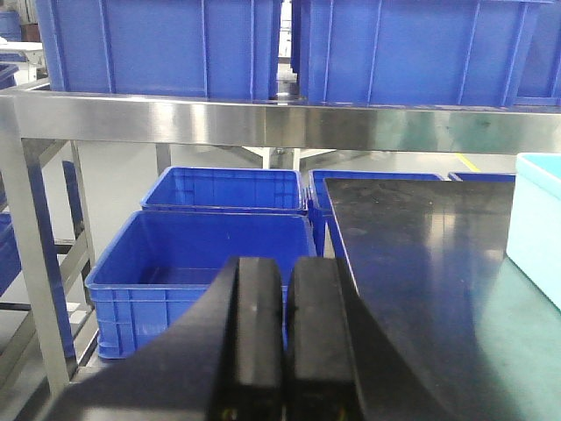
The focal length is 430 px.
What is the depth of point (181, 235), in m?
1.063
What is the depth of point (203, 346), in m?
0.076
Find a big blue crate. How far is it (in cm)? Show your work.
Position in the image: (211, 48)
Edges: (45, 49), (277, 49)
Size in the image = 277 - 45 = 232 px
Physical size ≈ 32.7 cm
Distance from the camera = focal length × physical size / size in the image = 430 × 32.7 / 232 = 60.6 cm
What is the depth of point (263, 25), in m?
0.600
